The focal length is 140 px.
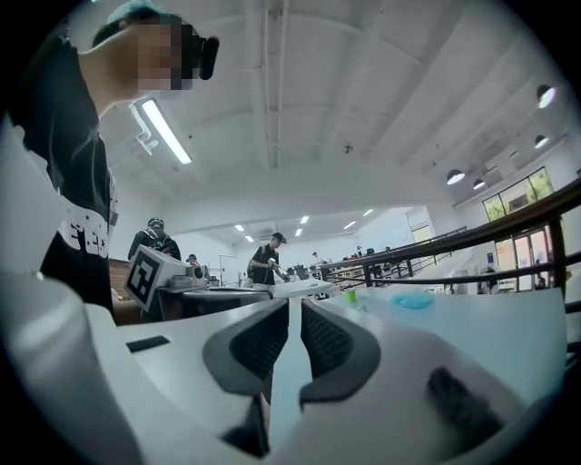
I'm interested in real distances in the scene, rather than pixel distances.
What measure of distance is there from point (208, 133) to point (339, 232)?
446.6 centimetres

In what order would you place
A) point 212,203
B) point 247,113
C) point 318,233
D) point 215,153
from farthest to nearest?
point 318,233 → point 212,203 → point 215,153 → point 247,113

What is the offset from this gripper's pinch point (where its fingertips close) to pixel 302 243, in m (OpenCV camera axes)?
(0.399, 0.294, 4.474)

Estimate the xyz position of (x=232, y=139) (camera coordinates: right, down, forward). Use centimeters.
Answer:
(-104.3, -168.9, 208.2)

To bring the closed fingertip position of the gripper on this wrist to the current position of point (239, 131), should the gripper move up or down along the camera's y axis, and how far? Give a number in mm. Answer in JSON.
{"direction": "up", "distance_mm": 1798}

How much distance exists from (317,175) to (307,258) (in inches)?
104.67

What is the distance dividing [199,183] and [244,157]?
1.291 meters

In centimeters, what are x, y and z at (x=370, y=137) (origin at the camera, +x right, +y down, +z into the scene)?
(169.1, -203.5, 233.1)

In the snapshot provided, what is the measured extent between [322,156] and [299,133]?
803 millimetres

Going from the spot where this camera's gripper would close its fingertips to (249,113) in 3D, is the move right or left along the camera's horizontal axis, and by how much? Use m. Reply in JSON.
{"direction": "left", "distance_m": 0.641}

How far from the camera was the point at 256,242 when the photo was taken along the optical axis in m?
4.520

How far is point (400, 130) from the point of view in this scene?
2105 mm

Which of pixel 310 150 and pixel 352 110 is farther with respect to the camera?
pixel 310 150

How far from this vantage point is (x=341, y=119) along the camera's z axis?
1.923 metres

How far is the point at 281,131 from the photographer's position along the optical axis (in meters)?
2.090

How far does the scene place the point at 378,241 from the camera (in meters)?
4.239

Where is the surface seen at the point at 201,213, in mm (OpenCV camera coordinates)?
(-2026, -443, 2770)

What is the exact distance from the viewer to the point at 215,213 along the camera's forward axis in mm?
2797

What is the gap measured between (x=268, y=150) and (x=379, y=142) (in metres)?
2.498

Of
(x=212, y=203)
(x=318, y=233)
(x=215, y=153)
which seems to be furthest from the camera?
(x=318, y=233)

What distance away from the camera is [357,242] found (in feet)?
14.659

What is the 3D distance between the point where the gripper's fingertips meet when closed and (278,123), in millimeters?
2564

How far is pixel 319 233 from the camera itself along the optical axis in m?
4.609

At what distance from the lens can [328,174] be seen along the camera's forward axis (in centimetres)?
298.5

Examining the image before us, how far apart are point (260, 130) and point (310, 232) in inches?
131.44

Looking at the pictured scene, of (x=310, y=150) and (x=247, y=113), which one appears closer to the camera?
(x=247, y=113)

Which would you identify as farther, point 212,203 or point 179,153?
point 212,203
